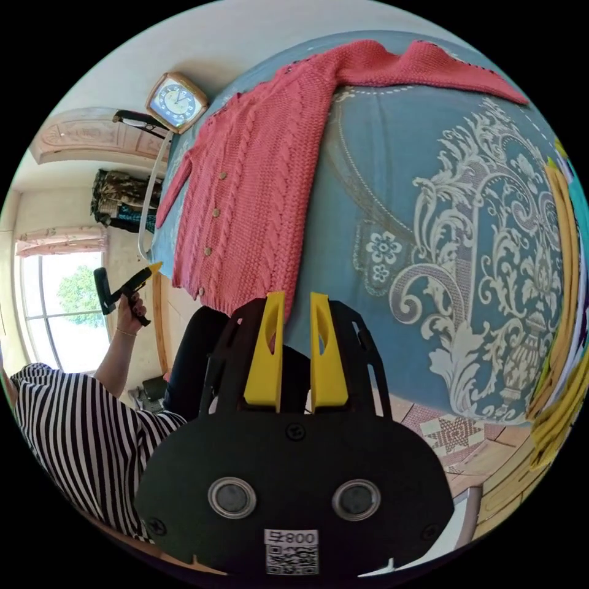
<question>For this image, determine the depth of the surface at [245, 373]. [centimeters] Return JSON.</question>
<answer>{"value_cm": 6.7}</answer>
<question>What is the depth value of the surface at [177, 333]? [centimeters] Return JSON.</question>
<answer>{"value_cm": 223.4}</answer>
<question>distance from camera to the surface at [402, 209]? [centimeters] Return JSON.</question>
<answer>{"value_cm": 16.6}</answer>
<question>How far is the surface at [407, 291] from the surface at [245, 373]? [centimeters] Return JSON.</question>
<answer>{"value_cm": 18.6}</answer>
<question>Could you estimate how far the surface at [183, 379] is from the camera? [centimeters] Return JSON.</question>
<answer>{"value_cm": 35.2}</answer>
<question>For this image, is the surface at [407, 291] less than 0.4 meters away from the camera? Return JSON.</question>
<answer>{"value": true}</answer>
